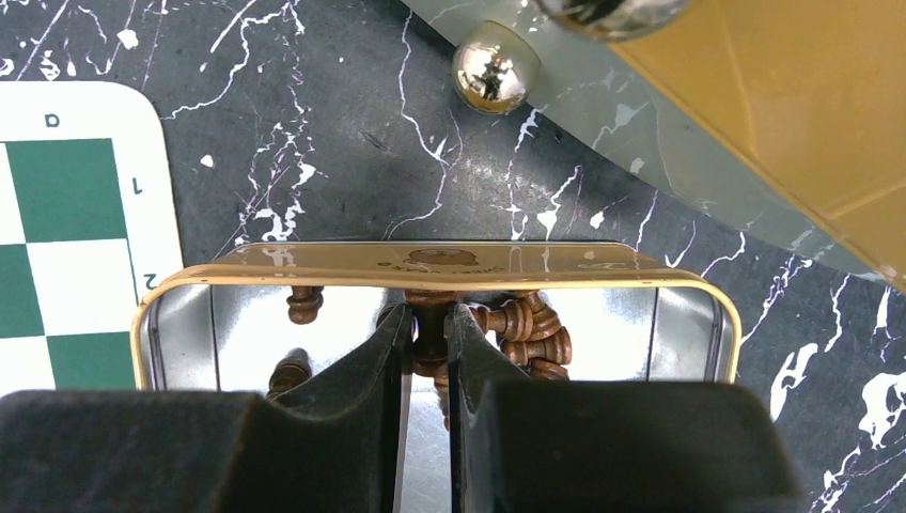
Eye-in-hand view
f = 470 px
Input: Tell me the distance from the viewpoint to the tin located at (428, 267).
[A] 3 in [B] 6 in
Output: [B] 6 in
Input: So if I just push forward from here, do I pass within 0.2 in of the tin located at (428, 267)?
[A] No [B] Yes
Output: [A] No
